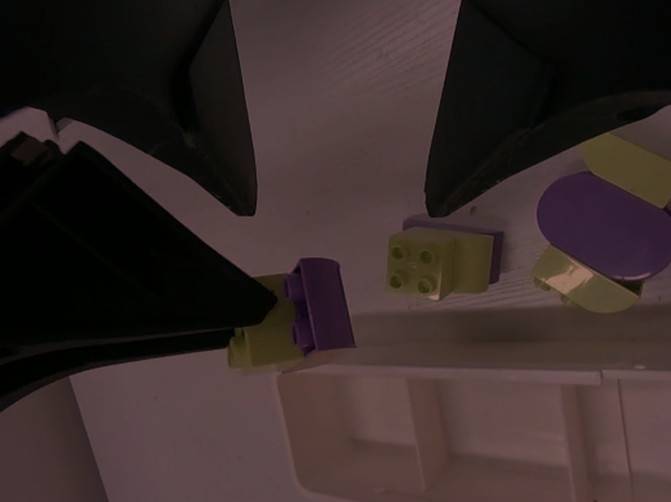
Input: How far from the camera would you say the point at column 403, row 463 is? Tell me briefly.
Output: Looks like 34.1 cm.
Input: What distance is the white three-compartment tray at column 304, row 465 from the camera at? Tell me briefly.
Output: Estimated at 34.3 cm.
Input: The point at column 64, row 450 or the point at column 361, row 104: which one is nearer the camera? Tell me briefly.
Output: The point at column 361, row 104 sits closer.
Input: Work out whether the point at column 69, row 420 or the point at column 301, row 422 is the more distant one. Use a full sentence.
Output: The point at column 69, row 420 is the more distant one.
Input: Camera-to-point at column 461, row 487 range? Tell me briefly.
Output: It's 30.5 cm away.
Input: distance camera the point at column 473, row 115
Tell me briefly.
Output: About 10.7 cm from the camera.
